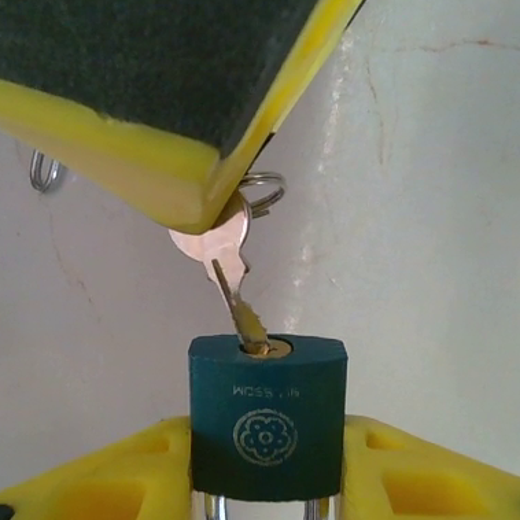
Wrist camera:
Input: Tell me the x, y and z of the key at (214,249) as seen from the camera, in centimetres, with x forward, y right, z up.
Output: (8.7, -0.7, -0.1)
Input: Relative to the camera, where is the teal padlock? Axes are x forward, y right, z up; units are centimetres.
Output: (7.7, 0.1, -2.4)
